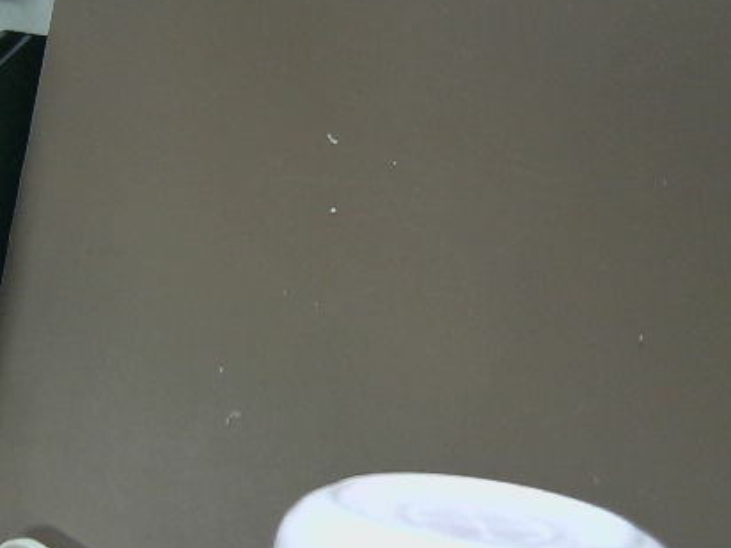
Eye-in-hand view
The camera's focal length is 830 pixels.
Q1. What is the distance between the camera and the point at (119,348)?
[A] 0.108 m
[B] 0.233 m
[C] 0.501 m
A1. [C] 0.501 m

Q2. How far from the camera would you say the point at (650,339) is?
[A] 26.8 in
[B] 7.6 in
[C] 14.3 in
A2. [C] 14.3 in

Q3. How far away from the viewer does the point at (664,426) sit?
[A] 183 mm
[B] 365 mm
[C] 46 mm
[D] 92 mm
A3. [B] 365 mm

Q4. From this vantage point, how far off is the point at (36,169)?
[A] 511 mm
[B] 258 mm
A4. [A] 511 mm

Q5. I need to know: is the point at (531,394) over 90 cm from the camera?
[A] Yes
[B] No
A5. [B] No

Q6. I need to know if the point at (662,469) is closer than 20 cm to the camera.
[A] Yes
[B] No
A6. [B] No

